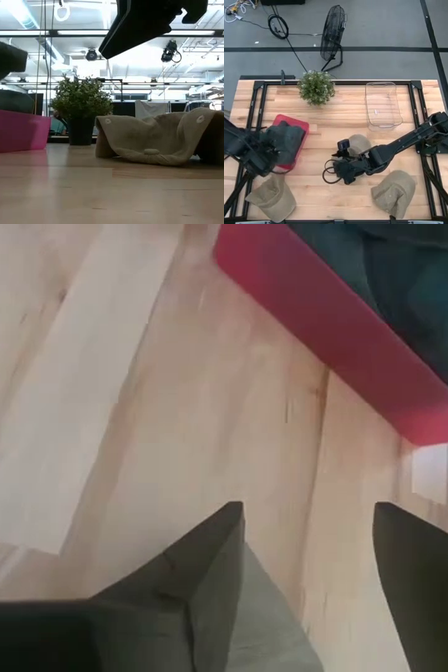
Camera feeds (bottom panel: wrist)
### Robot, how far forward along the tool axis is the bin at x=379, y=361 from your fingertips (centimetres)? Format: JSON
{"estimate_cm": 19.6}

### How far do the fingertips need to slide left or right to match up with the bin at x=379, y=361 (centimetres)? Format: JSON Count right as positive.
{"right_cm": 6.2}

